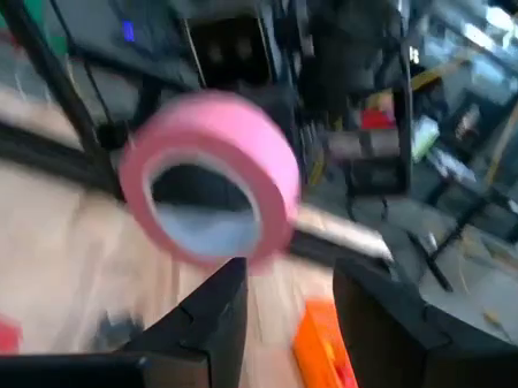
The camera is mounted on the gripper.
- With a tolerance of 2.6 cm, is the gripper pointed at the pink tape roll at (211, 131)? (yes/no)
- No.
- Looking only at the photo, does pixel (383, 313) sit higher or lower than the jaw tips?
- Lower.
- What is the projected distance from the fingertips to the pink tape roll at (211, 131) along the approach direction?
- 0.8 cm.
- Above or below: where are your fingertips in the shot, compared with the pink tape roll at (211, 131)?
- Below.
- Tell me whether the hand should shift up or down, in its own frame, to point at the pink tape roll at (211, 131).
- Up.
